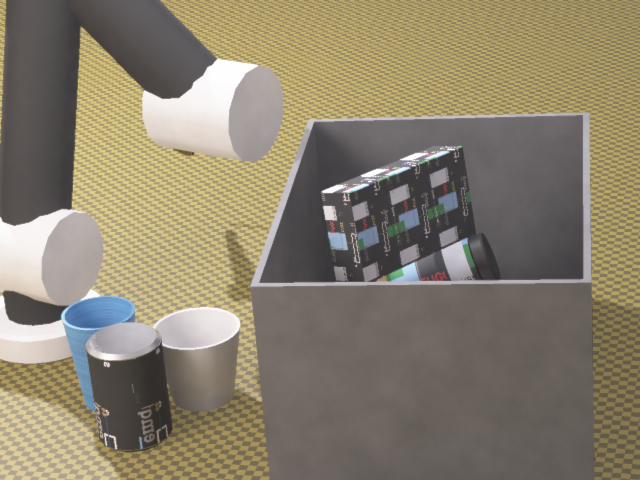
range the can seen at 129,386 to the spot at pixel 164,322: 13 cm
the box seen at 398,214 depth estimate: 181 cm
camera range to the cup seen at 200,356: 187 cm
